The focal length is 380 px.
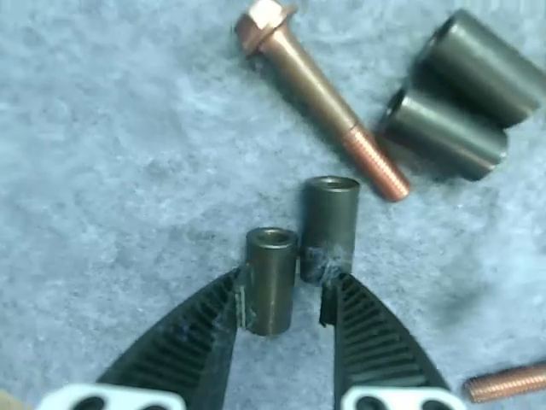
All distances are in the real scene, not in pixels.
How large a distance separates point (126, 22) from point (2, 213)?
8.4 cm

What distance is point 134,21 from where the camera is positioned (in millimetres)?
121

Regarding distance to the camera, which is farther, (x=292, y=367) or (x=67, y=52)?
(x=292, y=367)

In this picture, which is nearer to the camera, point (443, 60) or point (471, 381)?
point (443, 60)

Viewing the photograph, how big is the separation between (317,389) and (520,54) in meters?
0.138

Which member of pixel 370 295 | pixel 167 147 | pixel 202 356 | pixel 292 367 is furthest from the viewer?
pixel 292 367

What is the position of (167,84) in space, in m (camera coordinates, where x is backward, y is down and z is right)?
(-0.126, -0.039, -0.038)

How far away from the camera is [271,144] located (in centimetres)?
12.9

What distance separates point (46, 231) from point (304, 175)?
3.86 inches

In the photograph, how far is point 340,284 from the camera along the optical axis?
0.116m

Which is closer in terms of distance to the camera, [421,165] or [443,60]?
[443,60]

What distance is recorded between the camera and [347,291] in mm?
112

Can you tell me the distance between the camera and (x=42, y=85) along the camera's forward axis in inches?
5.07

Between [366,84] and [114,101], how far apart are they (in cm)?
8.3

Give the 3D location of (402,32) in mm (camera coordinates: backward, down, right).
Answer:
(-117, -53, 36)

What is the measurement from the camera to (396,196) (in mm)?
127

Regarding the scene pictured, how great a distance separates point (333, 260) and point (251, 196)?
0.119 feet

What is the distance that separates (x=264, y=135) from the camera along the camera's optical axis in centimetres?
12.8

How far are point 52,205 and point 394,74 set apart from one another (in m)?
0.127

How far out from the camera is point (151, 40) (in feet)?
0.401

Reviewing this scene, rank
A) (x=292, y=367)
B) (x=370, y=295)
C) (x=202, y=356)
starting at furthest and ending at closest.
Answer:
(x=292, y=367), (x=370, y=295), (x=202, y=356)

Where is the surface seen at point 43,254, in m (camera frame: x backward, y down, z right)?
(-0.146, 0.018, -0.091)

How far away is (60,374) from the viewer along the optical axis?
6.36 inches
